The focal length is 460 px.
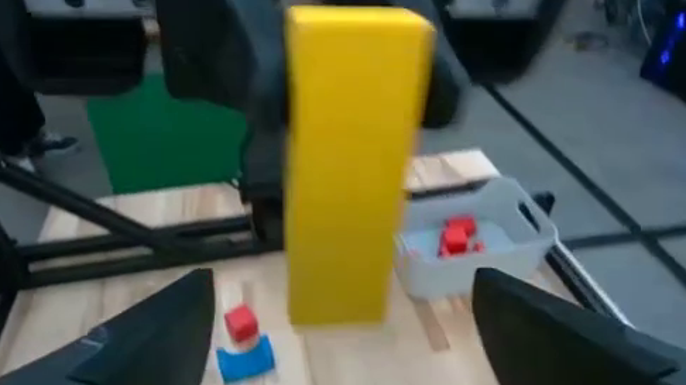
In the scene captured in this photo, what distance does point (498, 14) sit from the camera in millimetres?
172

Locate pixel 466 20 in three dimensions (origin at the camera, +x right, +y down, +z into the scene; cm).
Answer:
(4.4, -6.2, 17.2)

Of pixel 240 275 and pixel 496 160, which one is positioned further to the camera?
pixel 496 160

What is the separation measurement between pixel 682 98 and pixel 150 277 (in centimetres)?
339.7

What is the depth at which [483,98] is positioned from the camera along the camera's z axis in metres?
2.990

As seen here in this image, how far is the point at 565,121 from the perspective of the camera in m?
2.724

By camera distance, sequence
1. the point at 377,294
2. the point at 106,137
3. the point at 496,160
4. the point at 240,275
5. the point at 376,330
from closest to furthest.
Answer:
1. the point at 377,294
2. the point at 376,330
3. the point at 240,275
4. the point at 106,137
5. the point at 496,160

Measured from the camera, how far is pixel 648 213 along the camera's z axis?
2.079 m

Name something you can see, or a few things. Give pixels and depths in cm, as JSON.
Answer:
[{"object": "yellow bar block", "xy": [349, 162], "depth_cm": 10.1}, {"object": "bin", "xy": [504, 251], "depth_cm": 55.9}]

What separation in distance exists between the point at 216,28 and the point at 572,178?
2444 millimetres

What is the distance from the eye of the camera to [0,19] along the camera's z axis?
13.1 cm

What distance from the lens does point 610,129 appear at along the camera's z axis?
266.8 centimetres

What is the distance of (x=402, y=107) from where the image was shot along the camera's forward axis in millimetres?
96

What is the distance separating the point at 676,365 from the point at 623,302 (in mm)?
1910

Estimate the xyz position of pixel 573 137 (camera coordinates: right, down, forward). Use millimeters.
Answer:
(1247, -296, 2583)

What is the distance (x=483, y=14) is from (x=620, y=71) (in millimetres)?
3703

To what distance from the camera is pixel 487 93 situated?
3033 mm

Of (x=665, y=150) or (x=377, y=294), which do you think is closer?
(x=377, y=294)
